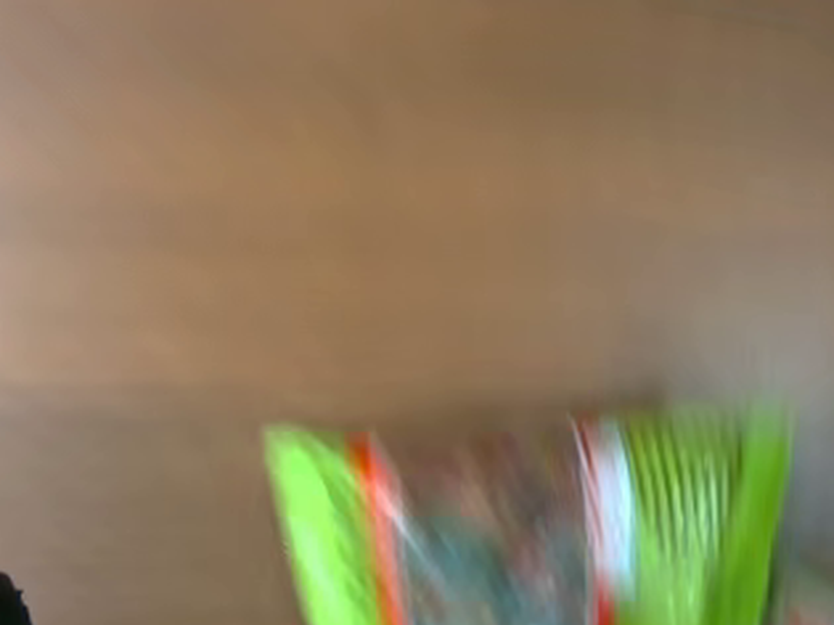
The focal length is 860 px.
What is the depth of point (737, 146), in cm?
33.6
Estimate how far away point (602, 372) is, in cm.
32.1
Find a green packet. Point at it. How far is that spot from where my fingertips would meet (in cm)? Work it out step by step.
Where the fingertips would meet: at (453, 621), depth ≈ 9.5 cm
Green packet: at (533, 562), depth ≈ 31.0 cm
Ahead = object depth - fingertip depth = 31.0 - 9.5 = 21.5 cm
Right of the fingertips ≈ 2.7 cm
Down from the fingertips ≈ 5.5 cm
Distance = √(ahead² + right² + down²) = √(21.5² + 2.7² + 5.5²) = 22.4 cm
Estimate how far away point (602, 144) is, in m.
0.321
